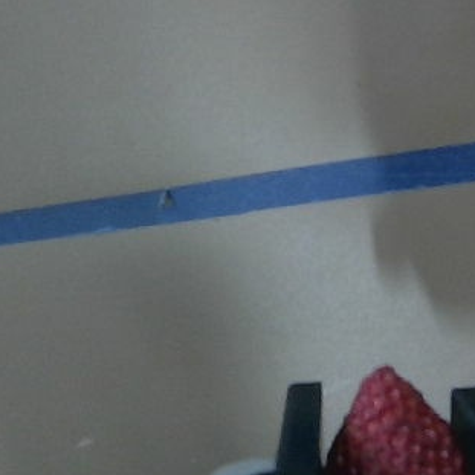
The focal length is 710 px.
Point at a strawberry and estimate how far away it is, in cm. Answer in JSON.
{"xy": [394, 463], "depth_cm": 12.9}
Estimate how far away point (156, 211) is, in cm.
19.2
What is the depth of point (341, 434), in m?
0.137
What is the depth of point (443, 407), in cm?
19.2
